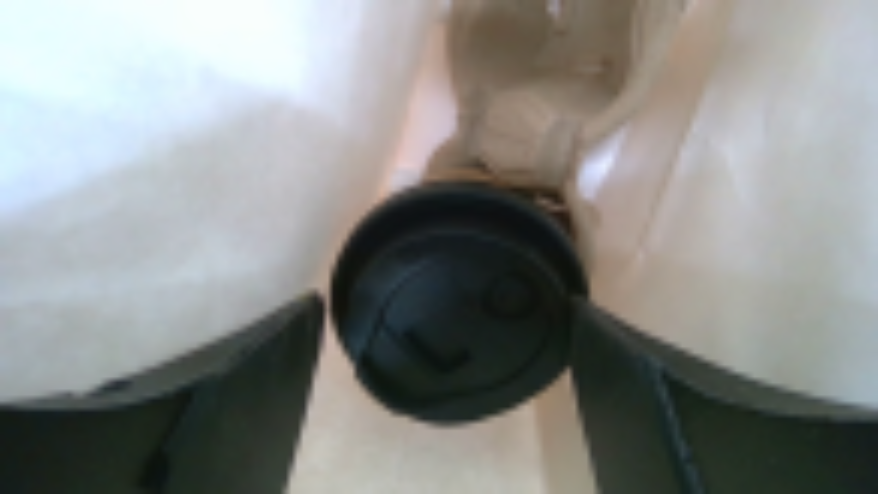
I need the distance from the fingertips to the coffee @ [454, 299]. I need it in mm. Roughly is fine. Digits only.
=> 6
